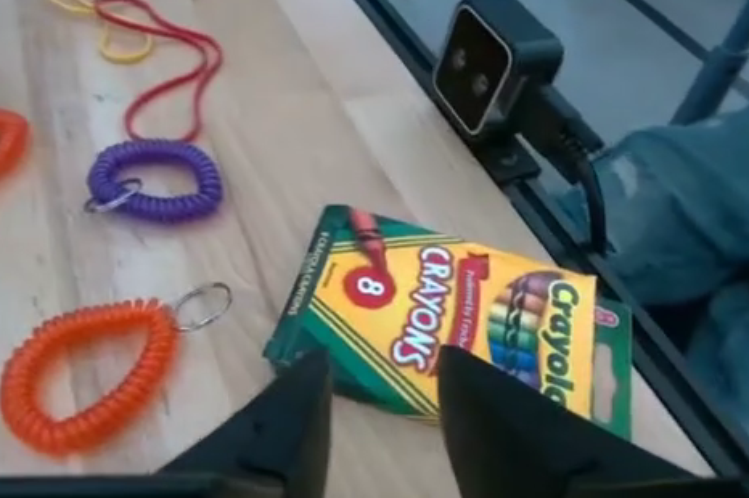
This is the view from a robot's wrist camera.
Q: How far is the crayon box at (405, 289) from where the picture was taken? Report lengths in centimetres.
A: 18.1
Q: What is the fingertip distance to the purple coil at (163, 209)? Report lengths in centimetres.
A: 12.7
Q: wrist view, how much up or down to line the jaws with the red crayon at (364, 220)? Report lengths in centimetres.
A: 0.6 up
